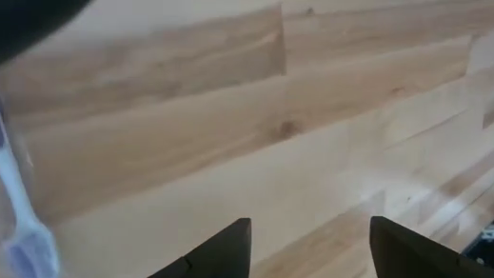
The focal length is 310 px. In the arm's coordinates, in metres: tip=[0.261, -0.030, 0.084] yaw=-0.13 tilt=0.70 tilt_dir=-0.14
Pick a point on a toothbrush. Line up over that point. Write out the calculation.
Toothbrush: at (29, 248)
Spot straight below the gripper: (197, 163)
Gap right in the picture ≈ -0.083 m
Gap up in the picture ≈ -0.023 m
Picture right, in the arm's axes = (cos(yaw), sin(yaw)) = (cos(-0.13), sin(-0.13)) = (0.992, -0.130)
Picture up, in the arm's axes = (-sin(yaw), cos(yaw)) = (0.130, 0.992)
Move = gap right × picture right + gap up × picture up = -0.083 × (0.992, -0.130) + (-0.023) × (0.130, 0.992) = (-0.085, -0.012) m
New position = tip + move = (0.261, -0.030) + (-0.085, -0.012) = (0.176, -0.042) m
Length of the move = √((-0.085)² + (-0.012)²) = 0.086 m
Lined up before the move (within 0.02 m)? 0.086 ≥ 0.02, so no
